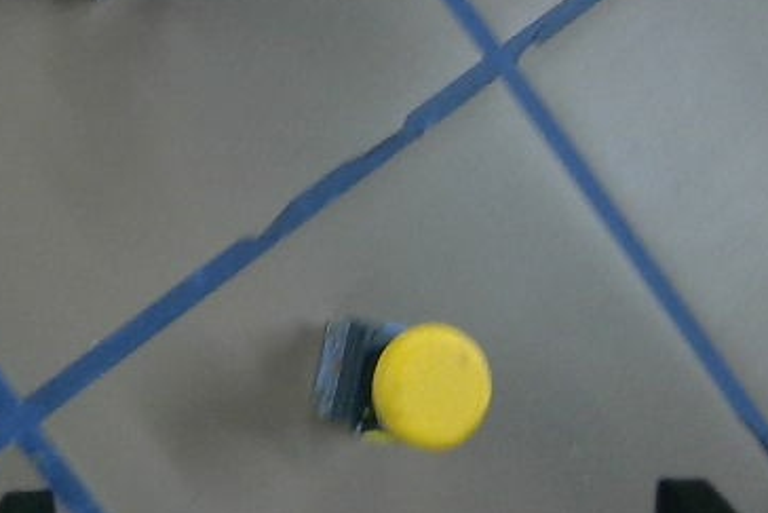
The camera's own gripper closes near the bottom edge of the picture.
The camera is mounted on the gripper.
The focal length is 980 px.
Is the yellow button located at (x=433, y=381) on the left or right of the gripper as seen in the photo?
right

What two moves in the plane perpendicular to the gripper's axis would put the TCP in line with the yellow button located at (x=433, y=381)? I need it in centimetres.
right: 3.4 cm and down: 2.4 cm

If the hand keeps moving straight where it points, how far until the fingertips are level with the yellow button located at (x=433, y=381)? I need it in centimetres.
13.4 cm

